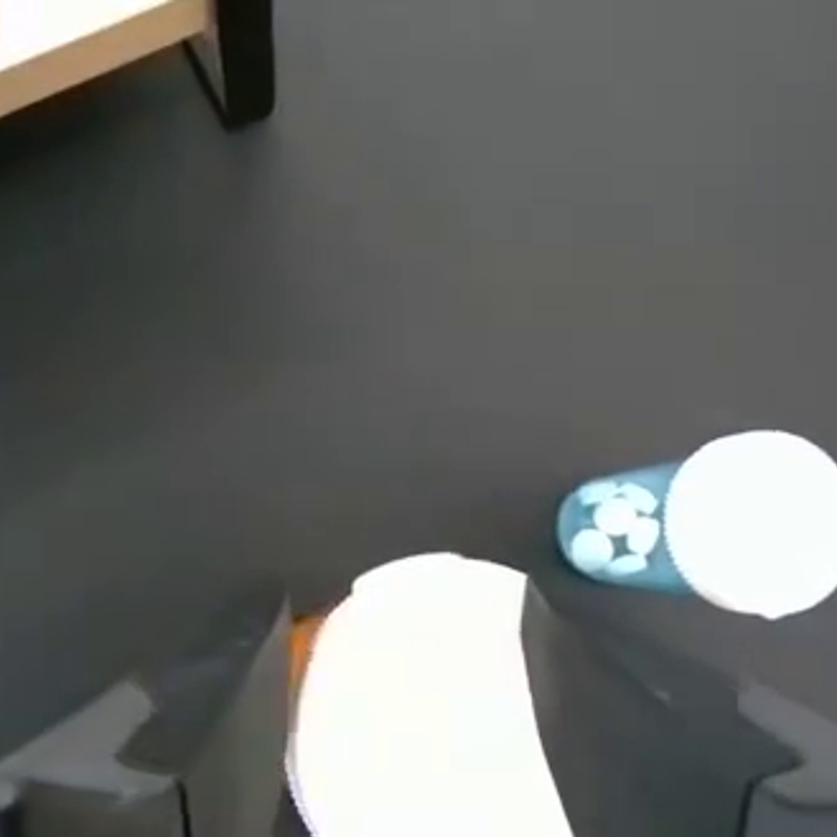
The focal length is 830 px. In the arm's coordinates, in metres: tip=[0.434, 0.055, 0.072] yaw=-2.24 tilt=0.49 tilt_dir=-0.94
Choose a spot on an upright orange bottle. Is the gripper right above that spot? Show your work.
Upright orange bottle: at (428, 741)
Going straight down, the gripper lands at: (381, 602)
Offset right in the picture ≈ 0.007 m
Offset up in the picture ≈ -0.021 m
Picture right, in the arm's axes = (cos(yaw), sin(yaw)) = (cos(-2.24), sin(-2.24)) = (-0.620, -0.784)
Picture up, in the arm's axes = (-sin(yaw), cos(yaw)) = (0.784, -0.620)
Move = offset right × picture right + offset up × picture up = 0.007 × (-0.620, -0.784) + (-0.021) × (0.784, -0.620) = (-0.021, 0.008) m
Target = tip + move = (0.434, 0.055) + (-0.021, 0.008) = (0.413, 0.063) m
Length of the move = √((-0.021)² + 0.008²) = 0.022 m
Lined up (within 0.02 m)? 0.022 ≥ 0.02, so no
